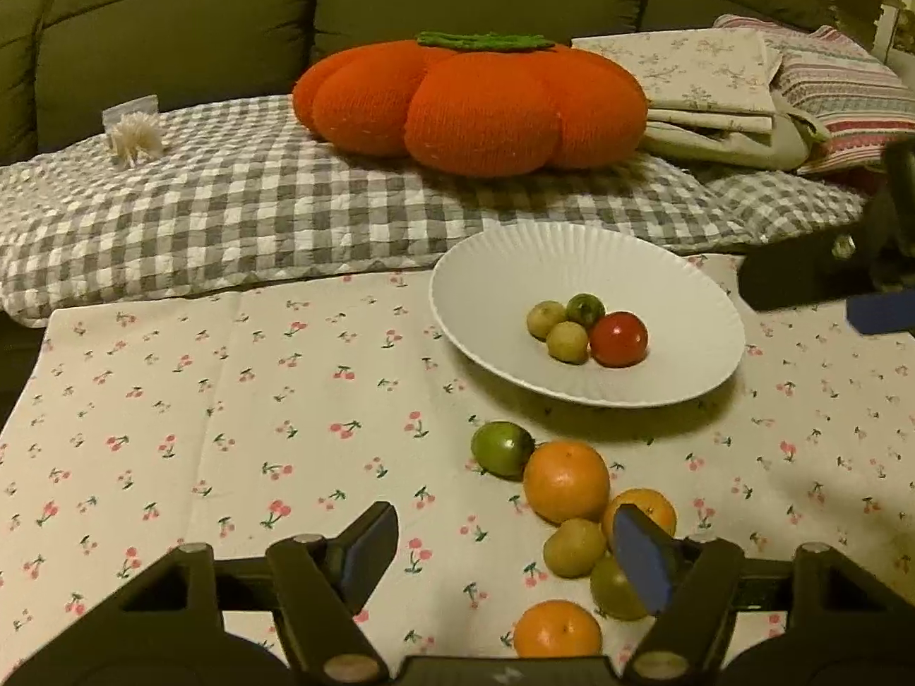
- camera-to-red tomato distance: 32.1cm.
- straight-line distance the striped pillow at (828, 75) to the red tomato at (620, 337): 62.7cm.
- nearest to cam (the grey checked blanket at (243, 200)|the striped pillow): The grey checked blanket.
